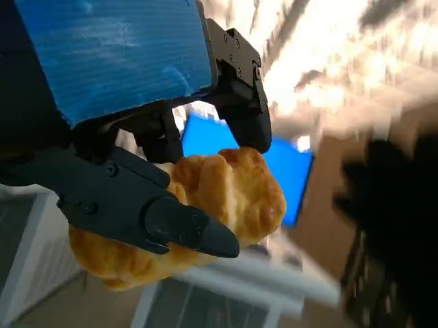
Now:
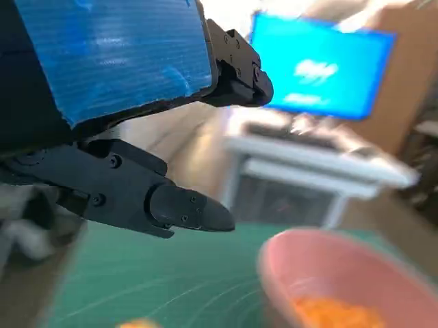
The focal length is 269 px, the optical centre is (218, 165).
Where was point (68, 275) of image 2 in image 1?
out of view
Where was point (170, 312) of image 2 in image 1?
out of view
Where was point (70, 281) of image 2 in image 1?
out of view
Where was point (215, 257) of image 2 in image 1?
out of view
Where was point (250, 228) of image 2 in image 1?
out of view
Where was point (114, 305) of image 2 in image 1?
out of view
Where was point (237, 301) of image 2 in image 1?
out of view
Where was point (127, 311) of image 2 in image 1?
out of view
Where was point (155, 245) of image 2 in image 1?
out of view
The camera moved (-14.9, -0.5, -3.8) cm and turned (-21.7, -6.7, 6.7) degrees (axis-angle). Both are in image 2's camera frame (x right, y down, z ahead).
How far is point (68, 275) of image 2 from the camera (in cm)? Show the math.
In image 1: out of view, so can't triangulate
Depth ≈ 32.0 cm
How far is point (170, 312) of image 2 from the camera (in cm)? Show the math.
In image 1: out of view, so can't triangulate
Depth ≈ 30.6 cm
